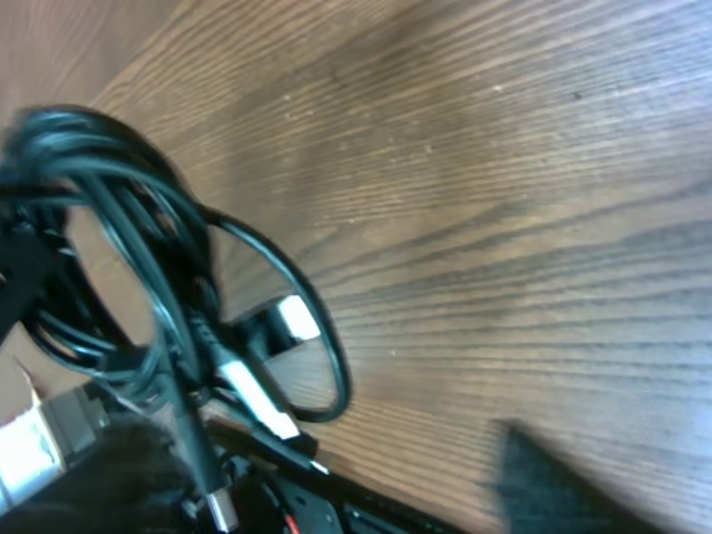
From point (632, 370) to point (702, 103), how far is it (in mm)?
103

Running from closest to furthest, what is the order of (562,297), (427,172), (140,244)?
(140,244)
(562,297)
(427,172)

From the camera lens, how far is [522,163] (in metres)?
0.198

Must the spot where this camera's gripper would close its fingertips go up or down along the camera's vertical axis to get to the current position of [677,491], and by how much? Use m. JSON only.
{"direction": "down", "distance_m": 0.058}

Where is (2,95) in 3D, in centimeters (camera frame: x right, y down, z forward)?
(-52.3, -25.4, 68.0)

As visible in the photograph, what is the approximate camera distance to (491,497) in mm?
280

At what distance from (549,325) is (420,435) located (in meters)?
0.126

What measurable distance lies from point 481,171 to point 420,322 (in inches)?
3.71

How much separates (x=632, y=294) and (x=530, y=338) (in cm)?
5.0

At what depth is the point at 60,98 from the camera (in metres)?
0.523

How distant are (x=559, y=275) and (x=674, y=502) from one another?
106 millimetres

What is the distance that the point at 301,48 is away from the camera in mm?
255

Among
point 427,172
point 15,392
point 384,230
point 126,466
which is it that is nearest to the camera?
point 126,466

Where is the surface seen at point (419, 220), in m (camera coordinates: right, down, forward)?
(0.031, -0.023, 0.243)

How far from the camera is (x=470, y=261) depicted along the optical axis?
23.2 centimetres

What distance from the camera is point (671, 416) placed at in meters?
0.194

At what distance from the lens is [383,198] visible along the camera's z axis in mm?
254

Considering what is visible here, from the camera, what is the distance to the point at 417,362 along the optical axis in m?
0.281

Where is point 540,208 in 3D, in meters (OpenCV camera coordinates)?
(0.075, -0.024, 0.200)

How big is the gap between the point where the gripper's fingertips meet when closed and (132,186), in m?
0.105

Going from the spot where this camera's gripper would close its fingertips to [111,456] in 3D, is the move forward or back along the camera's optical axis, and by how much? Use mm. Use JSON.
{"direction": "back", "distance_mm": 21}

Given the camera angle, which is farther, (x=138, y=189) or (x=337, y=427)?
(x=337, y=427)

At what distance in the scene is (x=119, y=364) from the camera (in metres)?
0.181

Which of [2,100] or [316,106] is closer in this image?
[316,106]

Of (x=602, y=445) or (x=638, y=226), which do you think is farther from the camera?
(x=602, y=445)

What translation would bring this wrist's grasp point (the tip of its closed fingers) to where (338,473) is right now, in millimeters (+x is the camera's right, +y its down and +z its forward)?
(-9, 133, 294)

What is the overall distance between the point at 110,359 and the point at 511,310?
0.174 m
